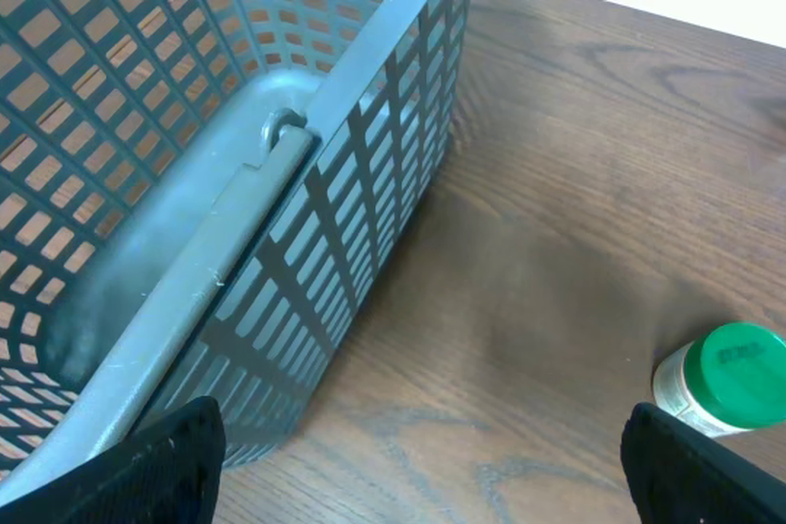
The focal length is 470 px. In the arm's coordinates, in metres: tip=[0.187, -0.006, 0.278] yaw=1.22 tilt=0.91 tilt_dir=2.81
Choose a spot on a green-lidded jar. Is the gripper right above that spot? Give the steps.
Green-lidded jar: at (729, 383)
Spot straight below the gripper: (427, 477)
Error right in the image ≈ 0.191 m
Error up in the image ≈ 0.053 m
Image right, in the arm's axes = (cos(yaw), sin(yaw)) = (cos(1.22), sin(1.22)) = (0.344, 0.939)
Image up, in the arm's axes = (-sin(yaw), cos(yaw)) = (-0.939, 0.344)
Move = error right · image right + error up · image up = 0.191 · (0.344, 0.939) + 0.053 · (-0.939, 0.344) = (0.016, 0.198) m
Goal = tip + move = (0.187, -0.006) + (0.016, 0.198) = (0.203, 0.192) m
Distance to move = √(0.016² + 0.198²) = 0.199 m
Lined up (within 0.02 m)? 0.199 ≥ 0.02, so no
